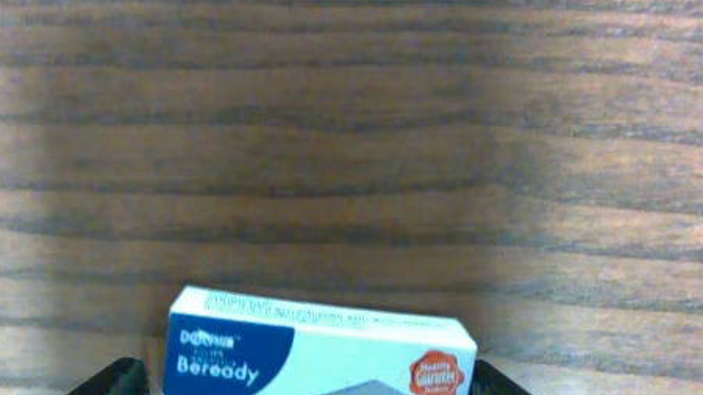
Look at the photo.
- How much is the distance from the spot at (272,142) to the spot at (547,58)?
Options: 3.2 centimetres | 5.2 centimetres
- 5.2 centimetres
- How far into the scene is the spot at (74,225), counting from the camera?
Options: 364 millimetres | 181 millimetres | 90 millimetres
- 90 millimetres
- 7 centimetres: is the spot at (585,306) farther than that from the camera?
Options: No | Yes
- Yes
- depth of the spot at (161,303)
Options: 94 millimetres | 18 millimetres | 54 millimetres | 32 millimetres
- 94 millimetres
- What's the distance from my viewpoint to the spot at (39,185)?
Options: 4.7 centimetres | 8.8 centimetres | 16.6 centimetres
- 8.8 centimetres
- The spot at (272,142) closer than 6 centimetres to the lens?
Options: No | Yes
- No
